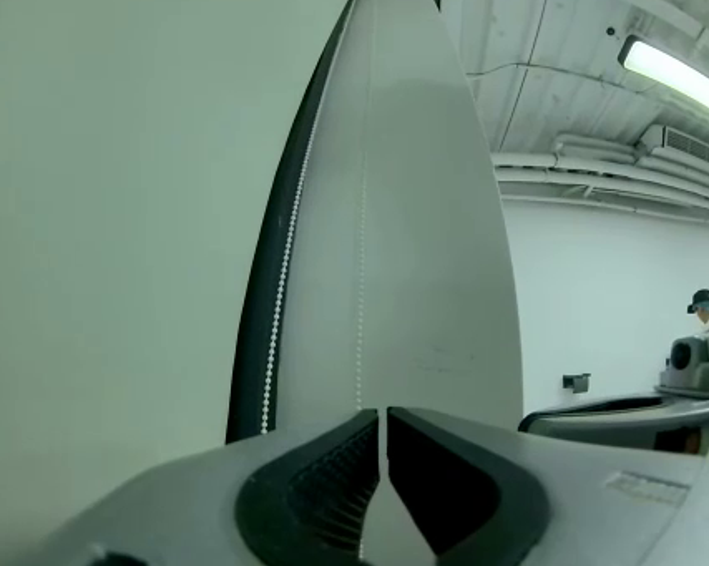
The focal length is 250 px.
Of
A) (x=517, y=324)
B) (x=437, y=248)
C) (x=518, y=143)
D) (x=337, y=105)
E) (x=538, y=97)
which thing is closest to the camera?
(x=517, y=324)

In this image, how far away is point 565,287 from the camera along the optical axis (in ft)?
4.84

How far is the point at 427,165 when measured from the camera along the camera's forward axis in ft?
0.87

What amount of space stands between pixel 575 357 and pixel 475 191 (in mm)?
1867

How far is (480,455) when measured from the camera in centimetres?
5.8

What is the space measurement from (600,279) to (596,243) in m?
0.31

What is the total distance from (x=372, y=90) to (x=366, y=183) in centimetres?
18.6

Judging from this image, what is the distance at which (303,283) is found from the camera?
253 mm

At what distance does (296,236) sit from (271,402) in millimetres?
172

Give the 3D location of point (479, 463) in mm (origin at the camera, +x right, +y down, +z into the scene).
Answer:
(34, 50, 55)

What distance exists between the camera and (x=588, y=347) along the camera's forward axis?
131.6cm

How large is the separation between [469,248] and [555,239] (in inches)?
78.50

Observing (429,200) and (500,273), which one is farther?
(429,200)

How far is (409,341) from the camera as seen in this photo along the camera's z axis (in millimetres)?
214

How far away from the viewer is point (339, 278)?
0.25 metres

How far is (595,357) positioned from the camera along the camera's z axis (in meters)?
1.28

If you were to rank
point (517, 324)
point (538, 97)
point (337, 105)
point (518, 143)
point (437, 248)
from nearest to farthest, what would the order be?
point (517, 324), point (437, 248), point (337, 105), point (538, 97), point (518, 143)

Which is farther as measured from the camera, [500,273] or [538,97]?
[538,97]

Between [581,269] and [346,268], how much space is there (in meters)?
2.12

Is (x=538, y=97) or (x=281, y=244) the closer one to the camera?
(x=281, y=244)

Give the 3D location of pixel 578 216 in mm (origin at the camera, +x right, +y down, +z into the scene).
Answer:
(1826, -567, 1583)

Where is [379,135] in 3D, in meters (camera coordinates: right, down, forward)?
(0.030, -0.189, 0.293)

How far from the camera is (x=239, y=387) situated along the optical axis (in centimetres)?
19.9
